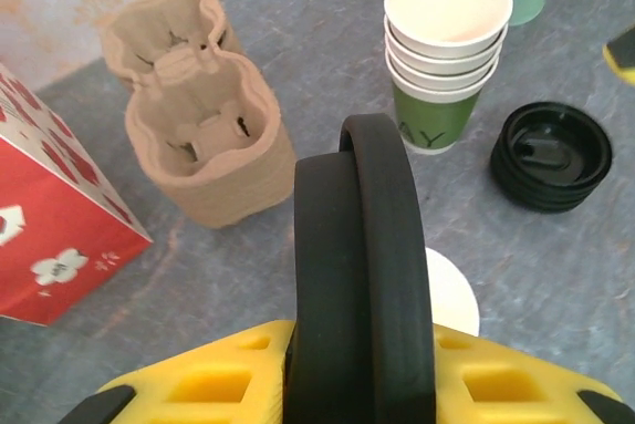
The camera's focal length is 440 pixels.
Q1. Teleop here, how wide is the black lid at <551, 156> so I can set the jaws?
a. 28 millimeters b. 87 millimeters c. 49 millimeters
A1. b

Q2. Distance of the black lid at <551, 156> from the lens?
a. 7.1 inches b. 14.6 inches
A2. b

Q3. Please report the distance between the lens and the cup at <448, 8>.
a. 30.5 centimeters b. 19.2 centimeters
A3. a

